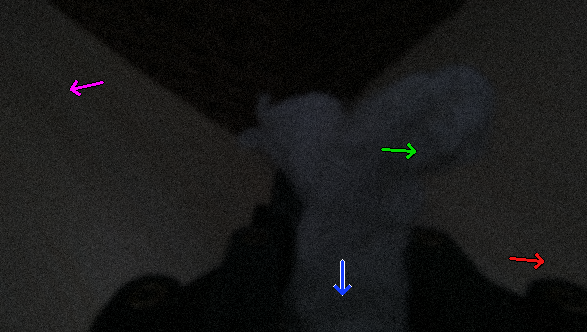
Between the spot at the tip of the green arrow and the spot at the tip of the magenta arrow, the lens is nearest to the spot at the tip of the green arrow.
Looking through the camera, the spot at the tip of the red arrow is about 14.2 cm away.
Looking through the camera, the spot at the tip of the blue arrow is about 6.2 cm away.
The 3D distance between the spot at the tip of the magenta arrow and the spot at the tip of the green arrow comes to 21.0 cm.
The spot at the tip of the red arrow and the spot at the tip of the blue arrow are 13.6 cm apart.
